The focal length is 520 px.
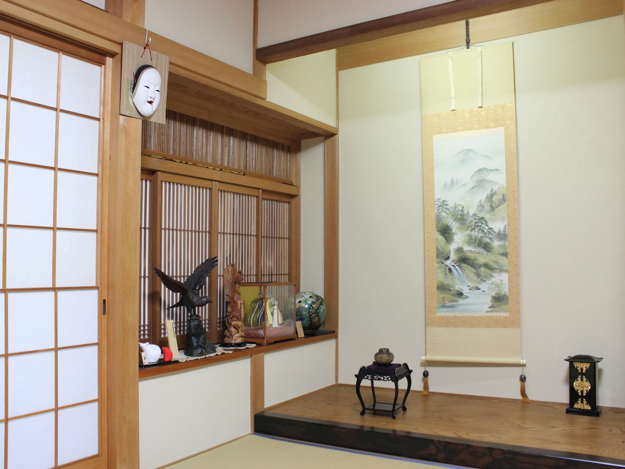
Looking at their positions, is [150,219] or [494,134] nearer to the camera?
[150,219]

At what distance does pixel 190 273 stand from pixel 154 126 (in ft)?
3.80

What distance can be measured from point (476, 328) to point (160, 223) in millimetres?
2787

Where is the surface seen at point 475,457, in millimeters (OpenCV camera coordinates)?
(997, 1361, 3188)

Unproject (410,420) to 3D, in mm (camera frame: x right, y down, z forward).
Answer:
(707, 1341, 3768)

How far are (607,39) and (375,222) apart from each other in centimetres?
245

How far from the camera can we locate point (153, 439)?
3.19 metres

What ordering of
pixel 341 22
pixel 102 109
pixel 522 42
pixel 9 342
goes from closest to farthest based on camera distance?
pixel 9 342 → pixel 102 109 → pixel 341 22 → pixel 522 42

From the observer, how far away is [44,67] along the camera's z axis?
276 centimetres

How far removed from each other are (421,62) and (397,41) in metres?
0.36

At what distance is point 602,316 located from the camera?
4.14 metres

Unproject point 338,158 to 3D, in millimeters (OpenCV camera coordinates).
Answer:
(259, -766, 5277)

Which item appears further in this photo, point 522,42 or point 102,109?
point 522,42

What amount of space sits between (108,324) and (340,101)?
3.36m

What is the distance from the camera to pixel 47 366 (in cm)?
274

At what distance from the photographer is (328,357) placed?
198 inches

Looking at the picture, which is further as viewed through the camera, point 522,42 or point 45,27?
point 522,42

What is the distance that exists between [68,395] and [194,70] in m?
2.18

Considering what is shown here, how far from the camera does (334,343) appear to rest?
513 centimetres

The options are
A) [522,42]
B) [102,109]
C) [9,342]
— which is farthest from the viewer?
[522,42]

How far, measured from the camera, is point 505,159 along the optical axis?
452 cm

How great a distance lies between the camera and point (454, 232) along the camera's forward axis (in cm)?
468

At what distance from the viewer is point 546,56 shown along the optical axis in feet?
14.5
